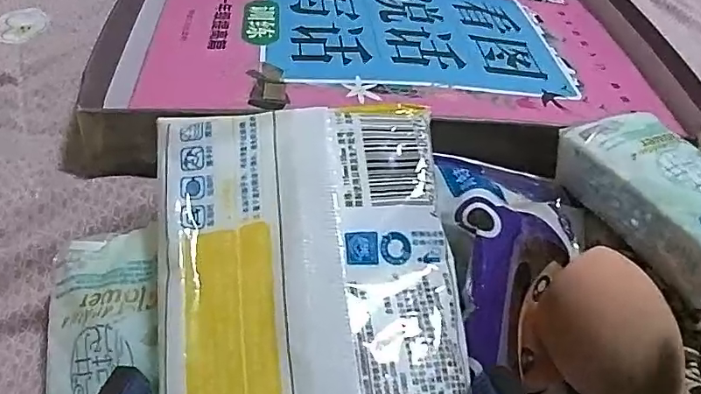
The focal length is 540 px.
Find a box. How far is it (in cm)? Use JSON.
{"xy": [138, 6], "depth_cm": 25.0}
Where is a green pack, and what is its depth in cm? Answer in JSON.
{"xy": [98, 312], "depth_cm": 13.7}
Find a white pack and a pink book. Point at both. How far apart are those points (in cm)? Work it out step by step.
White pack: pixel (311, 312), depth ≈ 11.6 cm
Pink book: pixel (392, 41), depth ≈ 26.9 cm
Offset across the image ≈ 12.5 cm
Depth offset = 26.9 − 11.6 = 15.3 cm
Distance = √(offset across the image² + depth offset²) = √(12.5² + 15.3²) = 19.8 cm
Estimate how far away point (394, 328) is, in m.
0.12
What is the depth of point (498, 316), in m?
0.13
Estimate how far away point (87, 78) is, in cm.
19.0
